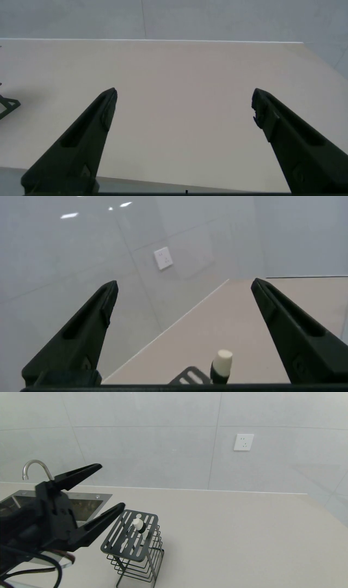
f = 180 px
estimated depth of the white socket at [163, 258] ... 86 cm.
point [111, 223] observed depth ... 67 cm.
depth order point [153, 336] vs point [101, 248] - farther ... Point [153, 336].
point [248, 380] distance from lens ... 49 cm.
